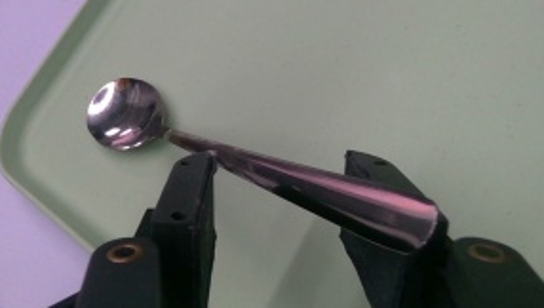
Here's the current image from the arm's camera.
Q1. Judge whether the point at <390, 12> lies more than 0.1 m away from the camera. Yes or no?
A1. yes

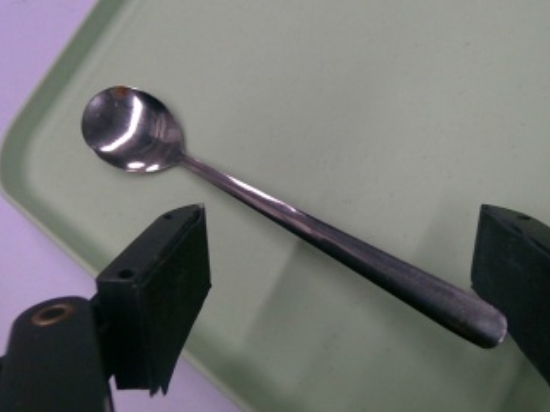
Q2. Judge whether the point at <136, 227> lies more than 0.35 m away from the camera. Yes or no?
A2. no

